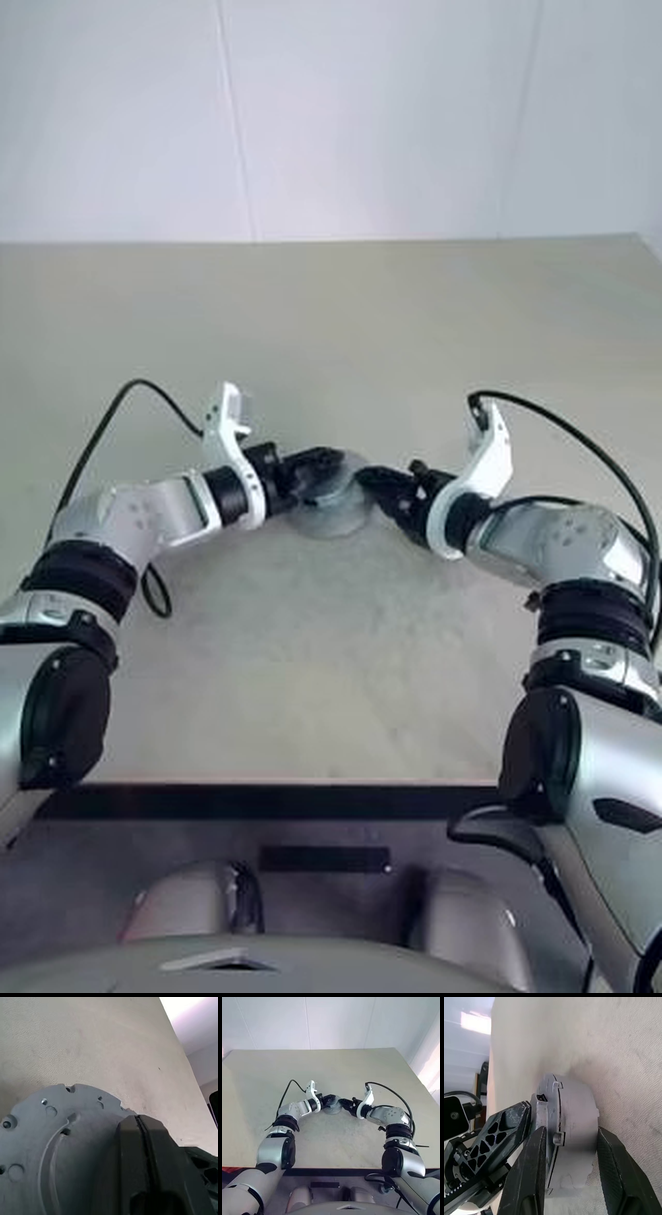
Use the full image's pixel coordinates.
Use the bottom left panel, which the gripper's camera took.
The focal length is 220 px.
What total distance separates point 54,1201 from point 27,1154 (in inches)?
0.76

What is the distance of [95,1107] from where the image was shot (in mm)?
111

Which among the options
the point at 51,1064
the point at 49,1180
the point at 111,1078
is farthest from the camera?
the point at 111,1078

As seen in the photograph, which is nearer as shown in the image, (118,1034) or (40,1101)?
(40,1101)

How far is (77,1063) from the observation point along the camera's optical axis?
0.208 m

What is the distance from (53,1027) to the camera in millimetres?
199

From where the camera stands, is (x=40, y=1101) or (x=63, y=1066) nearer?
(x=40, y=1101)

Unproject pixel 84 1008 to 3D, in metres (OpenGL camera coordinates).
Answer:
(-0.028, 0.113, -0.258)

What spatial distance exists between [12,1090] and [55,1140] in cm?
7.3

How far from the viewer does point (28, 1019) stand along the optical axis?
7.04 inches

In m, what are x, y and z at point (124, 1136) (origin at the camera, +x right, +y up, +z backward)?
(0.006, -0.011, -0.081)

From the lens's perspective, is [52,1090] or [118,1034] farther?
[118,1034]

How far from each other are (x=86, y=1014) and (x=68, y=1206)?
0.223 metres

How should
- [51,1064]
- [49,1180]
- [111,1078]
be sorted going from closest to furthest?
[49,1180] < [51,1064] < [111,1078]

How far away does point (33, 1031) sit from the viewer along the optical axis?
178 mm

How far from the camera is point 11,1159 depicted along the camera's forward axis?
3.11 inches

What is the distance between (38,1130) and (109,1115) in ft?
0.123

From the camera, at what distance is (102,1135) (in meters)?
0.103

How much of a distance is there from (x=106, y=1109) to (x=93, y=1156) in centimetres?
2.8

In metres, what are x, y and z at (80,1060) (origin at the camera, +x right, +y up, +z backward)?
(-0.027, 0.044, -0.213)

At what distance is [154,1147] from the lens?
0.068m

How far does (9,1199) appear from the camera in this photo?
0.074m
